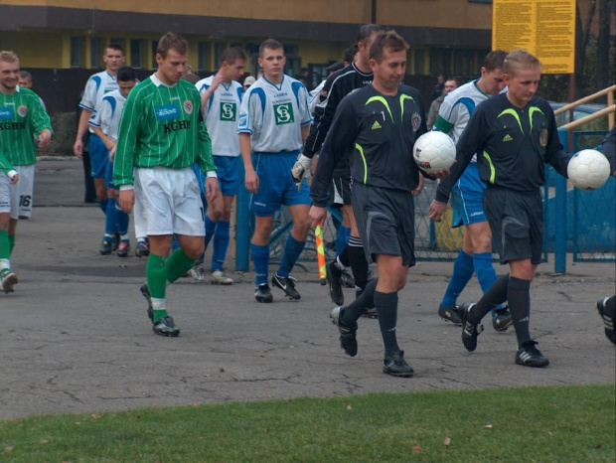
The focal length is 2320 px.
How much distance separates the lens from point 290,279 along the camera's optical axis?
64.4 ft

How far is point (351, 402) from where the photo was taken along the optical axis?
1213 cm

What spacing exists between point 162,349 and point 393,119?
2429 millimetres

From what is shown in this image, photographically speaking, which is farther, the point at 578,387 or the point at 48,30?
the point at 48,30

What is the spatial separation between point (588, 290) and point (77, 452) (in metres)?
11.3

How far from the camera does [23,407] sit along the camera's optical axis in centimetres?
1181

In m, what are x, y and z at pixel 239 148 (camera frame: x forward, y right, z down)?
(21.06, -0.62, -0.75)

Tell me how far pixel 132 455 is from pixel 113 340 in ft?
17.7

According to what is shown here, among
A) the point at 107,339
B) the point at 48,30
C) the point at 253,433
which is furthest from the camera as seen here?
the point at 48,30

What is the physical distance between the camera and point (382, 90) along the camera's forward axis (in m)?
13.8

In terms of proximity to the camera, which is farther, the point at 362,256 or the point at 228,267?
the point at 228,267

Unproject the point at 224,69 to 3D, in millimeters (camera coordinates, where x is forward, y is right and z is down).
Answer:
(21703, -784, -1517)

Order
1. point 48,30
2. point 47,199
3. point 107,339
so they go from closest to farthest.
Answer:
point 107,339, point 47,199, point 48,30

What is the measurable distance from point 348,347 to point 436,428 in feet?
10.8

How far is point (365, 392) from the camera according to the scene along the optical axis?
1281 centimetres

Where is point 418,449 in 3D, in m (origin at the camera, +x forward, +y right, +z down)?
(10.53, 0.50, 0.99)

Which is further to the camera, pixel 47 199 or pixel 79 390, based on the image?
pixel 47 199

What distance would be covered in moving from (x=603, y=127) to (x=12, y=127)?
16.1m

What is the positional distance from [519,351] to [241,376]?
1924mm

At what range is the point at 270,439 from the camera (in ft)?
35.2

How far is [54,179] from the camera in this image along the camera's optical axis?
154 ft

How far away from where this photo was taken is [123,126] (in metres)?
15.5

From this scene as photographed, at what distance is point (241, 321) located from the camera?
17375mm
